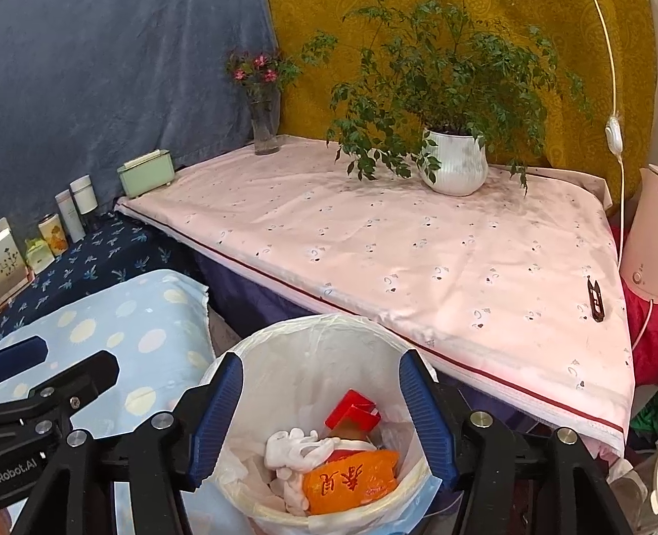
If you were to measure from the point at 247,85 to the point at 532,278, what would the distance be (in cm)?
107.7

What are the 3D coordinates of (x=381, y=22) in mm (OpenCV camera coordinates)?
(154, -708, 688)

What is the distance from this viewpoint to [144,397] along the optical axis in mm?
307

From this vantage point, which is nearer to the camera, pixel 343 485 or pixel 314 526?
pixel 314 526

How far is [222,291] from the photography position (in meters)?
0.920

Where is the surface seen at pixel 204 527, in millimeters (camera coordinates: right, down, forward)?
(-108, 226, 186)

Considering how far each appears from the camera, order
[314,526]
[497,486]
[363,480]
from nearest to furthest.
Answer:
1. [497,486]
2. [314,526]
3. [363,480]

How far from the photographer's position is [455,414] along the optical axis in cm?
8.1

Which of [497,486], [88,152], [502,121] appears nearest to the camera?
[497,486]

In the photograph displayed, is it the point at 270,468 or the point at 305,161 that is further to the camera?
the point at 305,161

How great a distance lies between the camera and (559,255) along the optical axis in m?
0.420

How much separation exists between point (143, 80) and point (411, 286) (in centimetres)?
113.3

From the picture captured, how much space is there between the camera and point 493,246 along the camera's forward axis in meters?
0.455

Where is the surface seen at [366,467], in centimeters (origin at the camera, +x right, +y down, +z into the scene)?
(4.6, 23.5, 31.3)

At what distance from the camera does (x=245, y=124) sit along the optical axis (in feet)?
3.983

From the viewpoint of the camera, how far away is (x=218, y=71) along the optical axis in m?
1.000

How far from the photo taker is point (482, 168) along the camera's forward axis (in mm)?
584

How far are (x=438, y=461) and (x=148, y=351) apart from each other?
0.416 meters

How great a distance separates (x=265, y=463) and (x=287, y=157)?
931 mm

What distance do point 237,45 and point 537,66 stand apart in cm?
105.8

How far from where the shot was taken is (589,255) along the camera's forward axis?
0.405m

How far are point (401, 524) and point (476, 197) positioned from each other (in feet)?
2.021

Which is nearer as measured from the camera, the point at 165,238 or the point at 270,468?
the point at 270,468
